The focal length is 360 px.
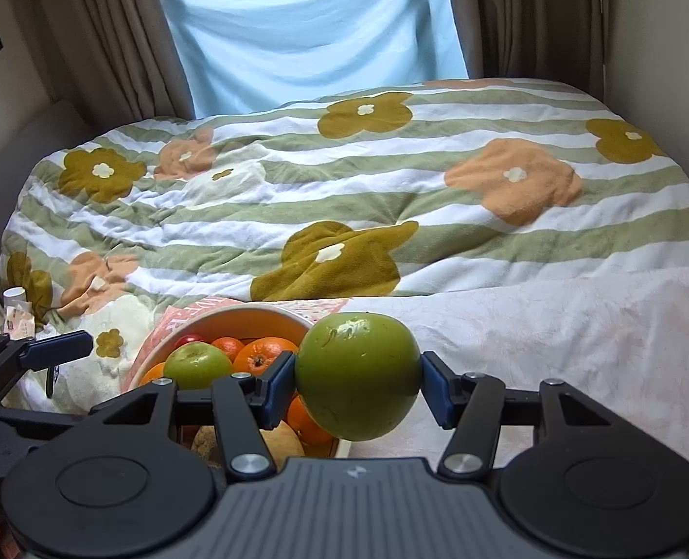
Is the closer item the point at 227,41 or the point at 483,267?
the point at 483,267

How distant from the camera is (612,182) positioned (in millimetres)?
584

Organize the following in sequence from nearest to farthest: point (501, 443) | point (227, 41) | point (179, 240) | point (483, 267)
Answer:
point (501, 443) < point (483, 267) < point (179, 240) < point (227, 41)

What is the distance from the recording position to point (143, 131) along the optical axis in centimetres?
116.5

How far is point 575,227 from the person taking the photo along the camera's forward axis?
55.7 centimetres

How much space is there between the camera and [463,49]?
1.097 metres

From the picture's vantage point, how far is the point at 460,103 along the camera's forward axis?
876 mm

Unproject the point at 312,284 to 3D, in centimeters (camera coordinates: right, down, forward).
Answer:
(-5.1, 0.8, 58.4)

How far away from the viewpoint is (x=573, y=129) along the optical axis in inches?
29.01

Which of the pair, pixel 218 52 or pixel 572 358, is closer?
pixel 572 358

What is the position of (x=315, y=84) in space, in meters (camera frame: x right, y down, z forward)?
(-0.119, -0.780, 1.298)

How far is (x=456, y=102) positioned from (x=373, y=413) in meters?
0.973

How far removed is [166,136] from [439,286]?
115.5 cm

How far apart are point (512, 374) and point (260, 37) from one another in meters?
1.445

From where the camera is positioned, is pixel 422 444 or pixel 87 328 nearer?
pixel 422 444

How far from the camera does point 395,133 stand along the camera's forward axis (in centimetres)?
83.9

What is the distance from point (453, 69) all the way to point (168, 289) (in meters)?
1.304

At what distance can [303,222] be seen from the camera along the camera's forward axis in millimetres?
720

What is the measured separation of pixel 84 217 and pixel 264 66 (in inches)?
35.47

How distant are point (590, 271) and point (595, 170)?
299 millimetres

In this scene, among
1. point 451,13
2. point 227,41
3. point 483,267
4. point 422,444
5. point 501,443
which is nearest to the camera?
point 501,443

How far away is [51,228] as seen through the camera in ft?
2.634

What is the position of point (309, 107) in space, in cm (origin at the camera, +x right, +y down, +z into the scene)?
(-11.1, -53.2, 102.7)
